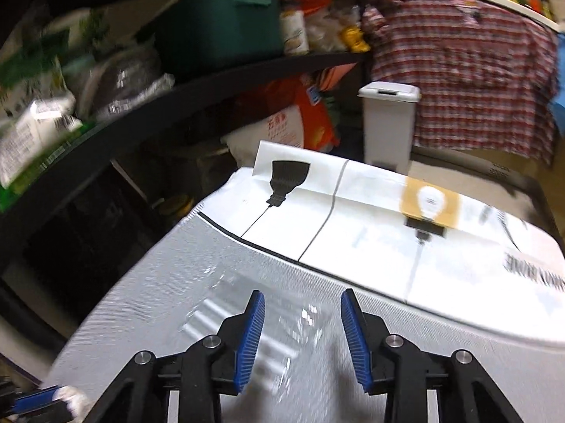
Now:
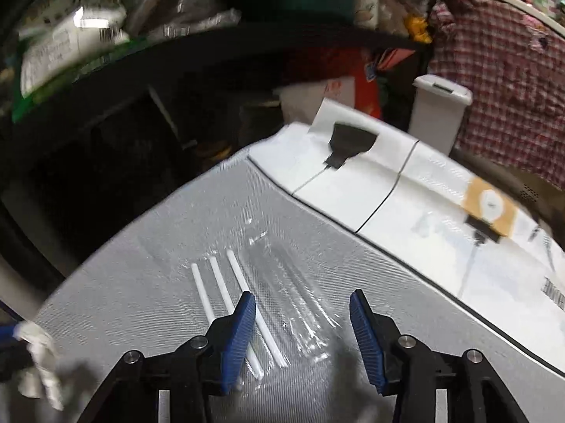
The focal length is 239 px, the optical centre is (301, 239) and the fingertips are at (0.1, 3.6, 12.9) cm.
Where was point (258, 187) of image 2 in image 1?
[212, 237]
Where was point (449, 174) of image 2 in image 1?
[382, 183]
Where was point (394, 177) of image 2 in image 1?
[330, 200]
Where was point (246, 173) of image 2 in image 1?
[201, 227]
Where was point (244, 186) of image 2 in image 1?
[200, 238]
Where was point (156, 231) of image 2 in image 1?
[135, 289]
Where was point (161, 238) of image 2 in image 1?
[139, 294]
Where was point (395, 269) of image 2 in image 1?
[336, 287]
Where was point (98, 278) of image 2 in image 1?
[94, 336]
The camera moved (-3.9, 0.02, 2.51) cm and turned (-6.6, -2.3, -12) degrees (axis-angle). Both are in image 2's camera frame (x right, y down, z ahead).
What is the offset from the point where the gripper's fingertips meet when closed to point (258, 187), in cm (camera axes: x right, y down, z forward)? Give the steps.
Match in image 1: (212, 237)
Lens distortion: too large to triangulate
Depth ≈ 20.9 cm
Right of the camera ≈ -3.8 cm
Down from the camera ≈ -4.7 cm
Offset = (right, down, depth) − fingertips = (-3.8, -4.7, 20.9) − (0.1, 3.6, 12.9) = (-3.9, -8.3, 8.0) cm
Would the fingertips close on that exact spot? no
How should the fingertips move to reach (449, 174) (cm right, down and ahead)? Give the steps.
Match in image 1: (382, 183)
Lens distortion: too large to triangulate
Depth ≈ 19.4 cm
Right of the camera ≈ 14.4 cm
Down from the camera ≈ -6.4 cm
Offset = (right, down, depth) − fingertips = (14.4, -6.4, 19.4) − (0.1, 3.6, 12.9) = (14.3, -10.0, 6.5) cm
Would the fingertips close on that exact spot? no
